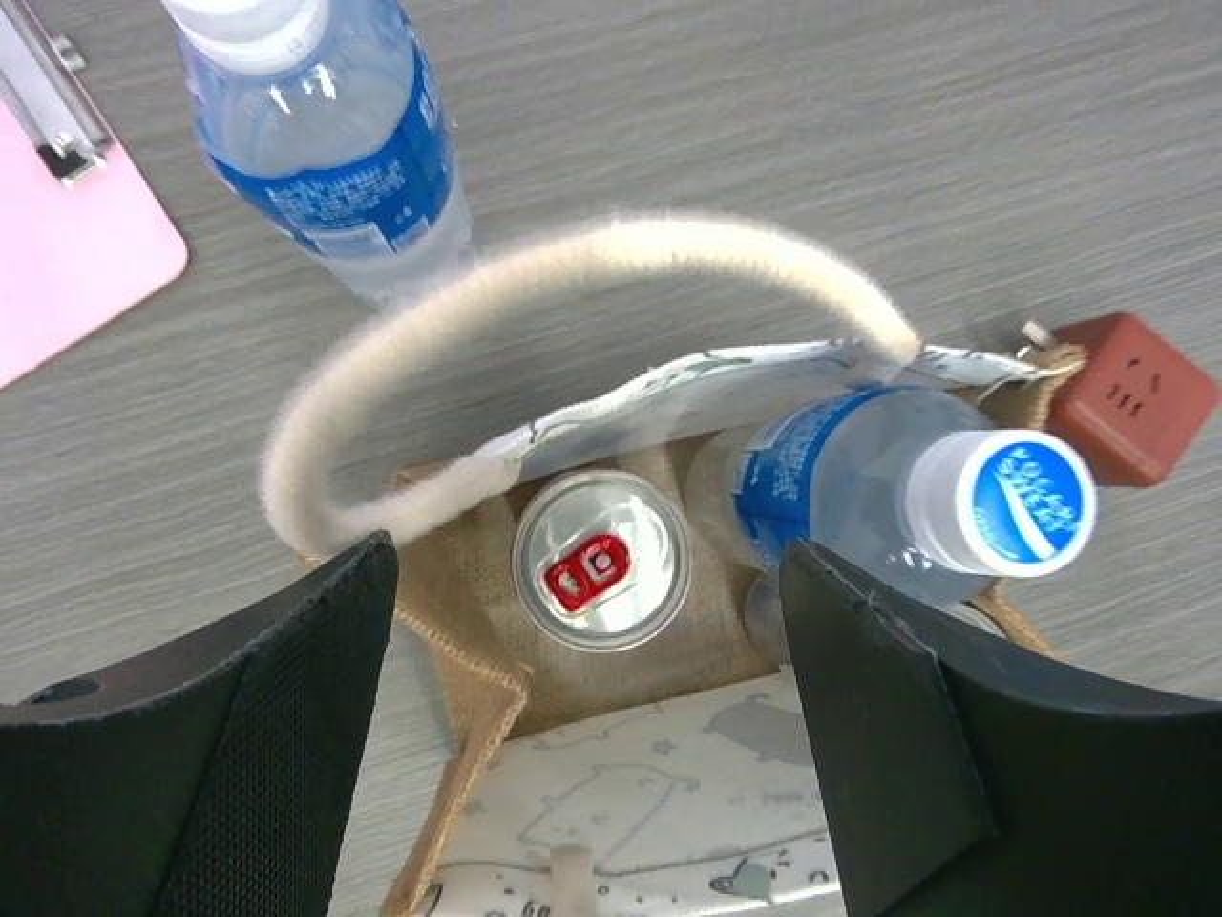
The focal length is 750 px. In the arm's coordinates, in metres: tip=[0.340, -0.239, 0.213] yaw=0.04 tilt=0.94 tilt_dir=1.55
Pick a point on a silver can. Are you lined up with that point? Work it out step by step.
Silver can: pixel (604, 539)
Going straight down, the gripper lands at: (578, 540)
Offset right in the image ≈ 0.007 m
Offset up in the image ≈ 0.000 m
Image right, in the arm's axes = (cos(yaw), sin(yaw)) = (cos(0.04), sin(0.04)) = (0.999, 0.040)
Image up, in the arm's axes = (-sin(yaw), cos(yaw)) = (-0.040, 0.999)
Move = offset right · image right + offset up · image up = 0.007 · (0.999, 0.040) + 0.000 · (-0.040, 0.999) = (0.007, 0.000) m
Target = tip + move = (0.340, -0.239) + (0.007, 0.000) = (0.347, -0.239) m
Length of the move = √(0.007² + 0.000²) = 0.007 m
Lined up (within 0.02 m)? 0.007 < 0.02, so yes
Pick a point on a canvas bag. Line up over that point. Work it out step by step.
Canvas bag: pixel (510, 682)
Going straight down, the gripper lands at: (578, 540)
Offset right in the image ≈ -0.018 m
Offset up in the image ≈ -0.036 m
Image right, in the arm's axes = (cos(yaw), sin(yaw)) = (cos(0.04), sin(0.04)) = (0.999, 0.040)
Image up, in the arm's axes = (-sin(yaw), cos(yaw)) = (-0.040, 0.999)
Move = offset right · image right + offset up · image up = -0.018 · (0.999, 0.040) + (-0.036) · (-0.040, 0.999) = (-0.017, -0.037) m
Target = tip + move = (0.340, -0.239) + (-0.017, -0.037) = (0.323, -0.276) m
Length of the move = √((-0.017)² + (-0.037)²) = 0.041 m
Lined up before moving (within 0.02 m)? 0.041 ≥ 0.02, so no
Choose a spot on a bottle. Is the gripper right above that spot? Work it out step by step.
Bottle: pixel (319, 123)
Going straight down, the gripper lands at: (578, 540)
Offset right in the image ≈ -0.062 m
Offset up in the image ≈ 0.098 m
Image right, in the arm's axes = (cos(yaw), sin(yaw)) = (cos(0.04), sin(0.04)) = (0.999, 0.040)
Image up, in the arm's axes = (-sin(yaw), cos(yaw)) = (-0.040, 0.999)
Move = offset right · image right + offset up · image up = -0.062 · (0.999, 0.040) + 0.098 · (-0.040, 0.999) = (-0.066, 0.095) m
Target = tip + move = (0.340, -0.239) + (-0.066, 0.095) = (0.274, -0.144) m
Length of the move = √((-0.066)² + 0.095²) = 0.116 m
Lined up (within 0.02 m)? 0.116 ≥ 0.02, so no
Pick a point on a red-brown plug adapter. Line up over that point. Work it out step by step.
Red-brown plug adapter: pixel (1131, 411)
Going straight down, the gripper lands at: (578, 540)
Offset right in the image ≈ 0.236 m
Offset up in the image ≈ 0.049 m
Image right, in the arm's axes = (cos(yaw), sin(yaw)) = (cos(0.04), sin(0.04)) = (0.999, 0.040)
Image up, in the arm's axes = (-sin(yaw), cos(yaw)) = (-0.040, 0.999)
Move = offset right · image right + offset up · image up = 0.236 · (0.999, 0.040) + 0.049 · (-0.040, 0.999) = (0.234, 0.058) m
Target = tip + move = (0.340, -0.239) + (0.234, 0.058) = (0.574, -0.181) m
Length of the move = √(0.234² + 0.058²) = 0.241 m
Lined up before moving (within 0.02 m)? 0.241 ≥ 0.02, so no
